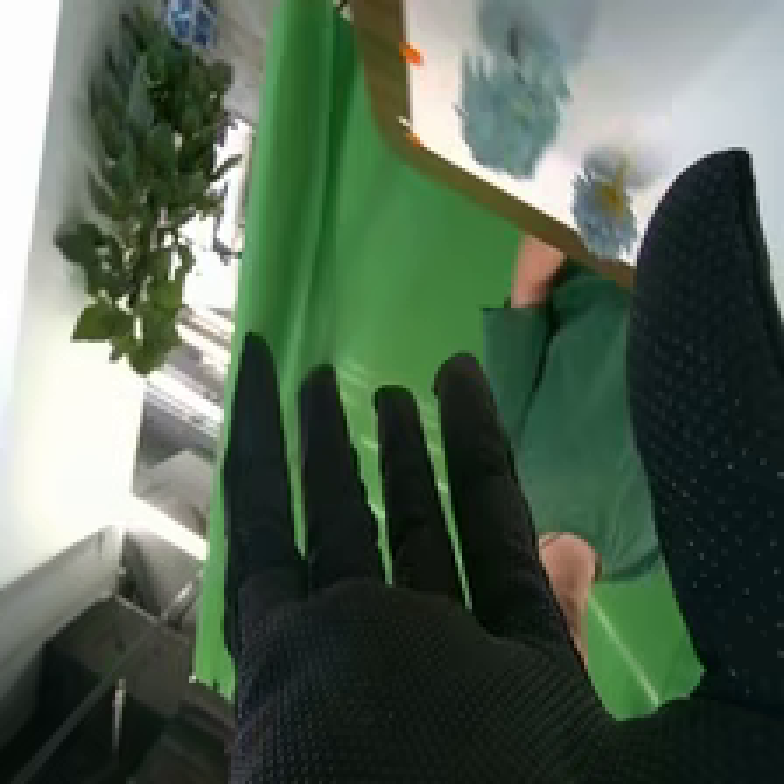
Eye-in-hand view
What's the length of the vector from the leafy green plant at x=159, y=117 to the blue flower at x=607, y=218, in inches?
Straight line: 123.3 inches.
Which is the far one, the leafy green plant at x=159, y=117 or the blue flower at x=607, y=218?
It's the leafy green plant.
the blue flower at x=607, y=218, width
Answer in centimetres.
I'd put it at 2.8 centimetres.
